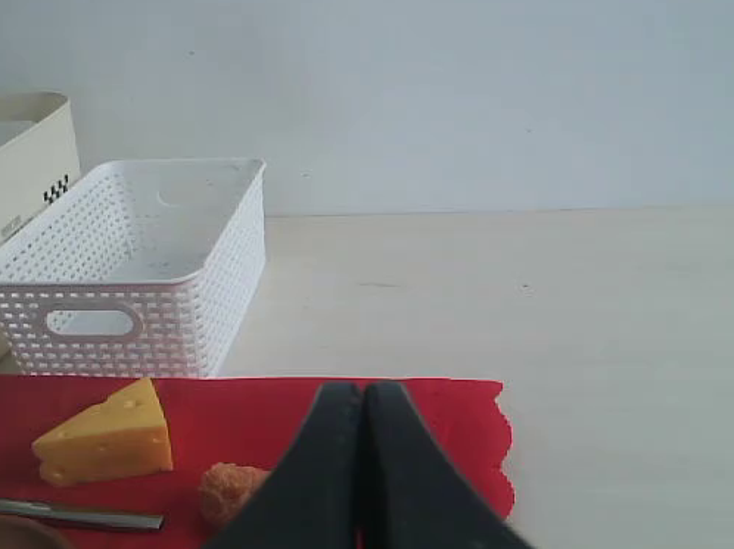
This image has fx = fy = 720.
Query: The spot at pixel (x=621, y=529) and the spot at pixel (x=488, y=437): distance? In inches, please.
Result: Estimated: 3.1 in.
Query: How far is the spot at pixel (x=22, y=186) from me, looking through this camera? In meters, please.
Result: Somewhere near 0.518 m.
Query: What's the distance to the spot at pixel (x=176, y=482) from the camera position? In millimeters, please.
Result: Maybe 399 mm.
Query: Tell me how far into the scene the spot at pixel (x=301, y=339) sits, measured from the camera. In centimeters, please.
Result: About 52.3 cm from the camera.
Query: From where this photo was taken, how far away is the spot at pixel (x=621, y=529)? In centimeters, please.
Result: Roughly 37.1 cm.
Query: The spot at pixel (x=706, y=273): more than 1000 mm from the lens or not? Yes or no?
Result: no
